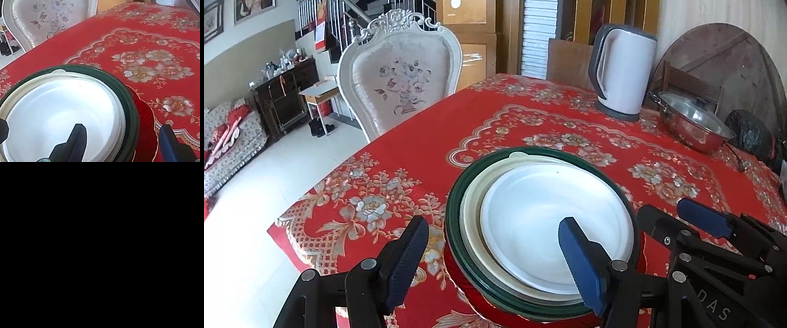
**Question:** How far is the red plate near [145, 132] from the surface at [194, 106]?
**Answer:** 0.119 m

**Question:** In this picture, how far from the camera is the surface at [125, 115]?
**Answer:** 0.177 m

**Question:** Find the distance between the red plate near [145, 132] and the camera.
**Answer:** 0.184 m

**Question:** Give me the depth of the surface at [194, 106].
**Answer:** 0.252 m

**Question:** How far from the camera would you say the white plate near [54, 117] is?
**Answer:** 0.207 m

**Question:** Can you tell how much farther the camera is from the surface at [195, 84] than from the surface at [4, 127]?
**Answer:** 0.163 m

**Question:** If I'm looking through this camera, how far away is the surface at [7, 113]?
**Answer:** 0.198 m

